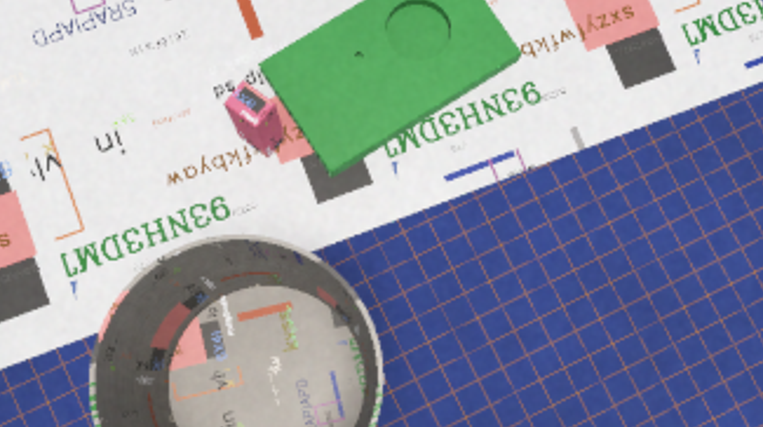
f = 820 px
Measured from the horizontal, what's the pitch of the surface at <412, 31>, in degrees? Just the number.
0

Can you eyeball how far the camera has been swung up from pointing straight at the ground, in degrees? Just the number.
13

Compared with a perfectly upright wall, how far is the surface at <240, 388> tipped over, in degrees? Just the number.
90

